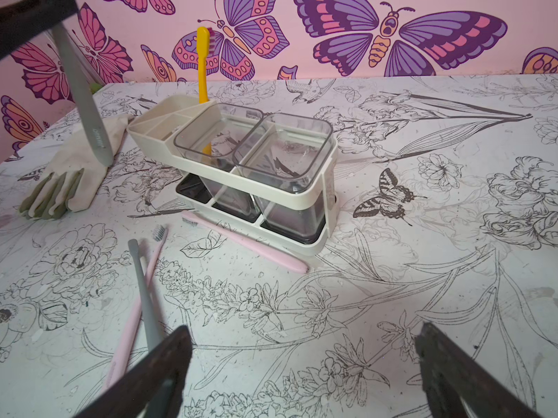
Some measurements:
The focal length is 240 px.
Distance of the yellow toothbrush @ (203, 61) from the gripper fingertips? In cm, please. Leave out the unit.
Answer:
26.4
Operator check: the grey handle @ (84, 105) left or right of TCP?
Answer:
left
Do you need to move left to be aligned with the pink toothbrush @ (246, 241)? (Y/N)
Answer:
Y.
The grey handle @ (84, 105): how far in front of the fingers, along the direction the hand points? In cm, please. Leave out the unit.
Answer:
12.5
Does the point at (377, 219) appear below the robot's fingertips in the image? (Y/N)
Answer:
N.
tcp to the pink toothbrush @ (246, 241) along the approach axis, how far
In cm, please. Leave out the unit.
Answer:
16.7
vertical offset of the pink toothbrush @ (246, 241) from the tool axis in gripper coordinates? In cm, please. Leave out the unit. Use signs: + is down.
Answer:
7.2
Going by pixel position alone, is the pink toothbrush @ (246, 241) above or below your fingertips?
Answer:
Above.
